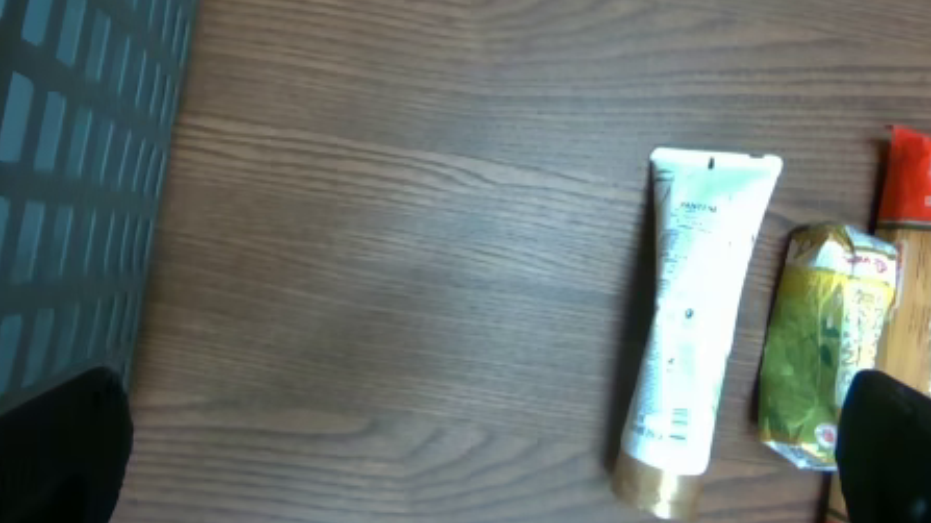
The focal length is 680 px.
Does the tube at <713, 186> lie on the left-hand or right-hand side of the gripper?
right
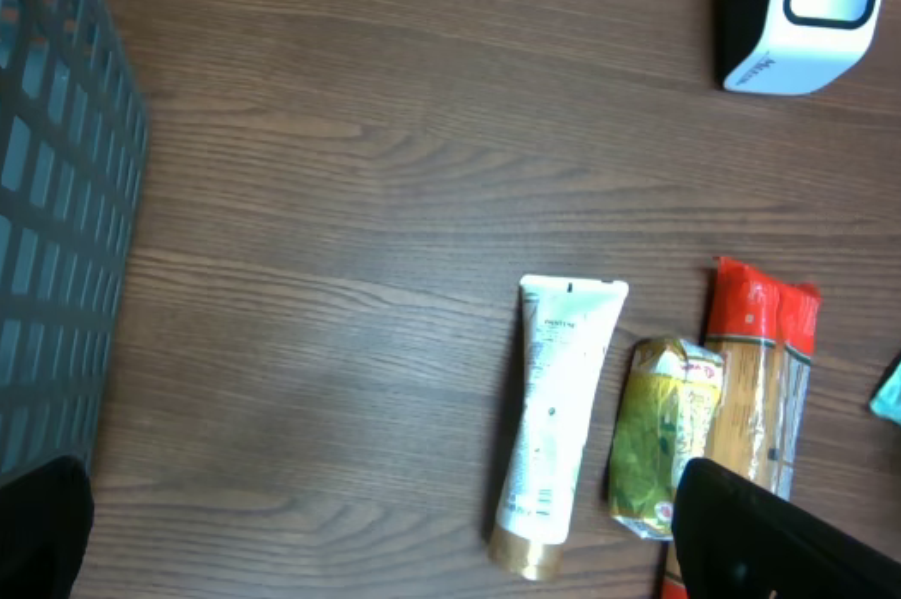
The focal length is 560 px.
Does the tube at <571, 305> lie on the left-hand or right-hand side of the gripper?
right
